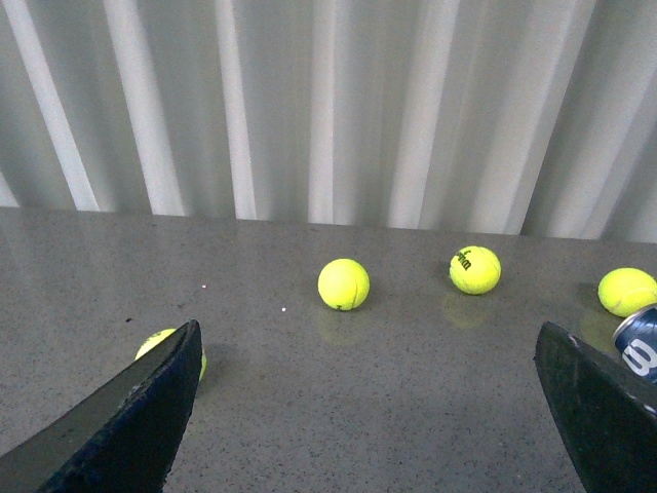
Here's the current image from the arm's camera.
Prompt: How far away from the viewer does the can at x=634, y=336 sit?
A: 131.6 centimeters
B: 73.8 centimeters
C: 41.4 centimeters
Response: C

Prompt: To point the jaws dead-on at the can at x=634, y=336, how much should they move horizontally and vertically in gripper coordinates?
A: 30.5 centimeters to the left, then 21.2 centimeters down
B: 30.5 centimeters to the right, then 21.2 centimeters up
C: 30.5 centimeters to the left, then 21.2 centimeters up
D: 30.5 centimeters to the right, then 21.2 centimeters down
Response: D

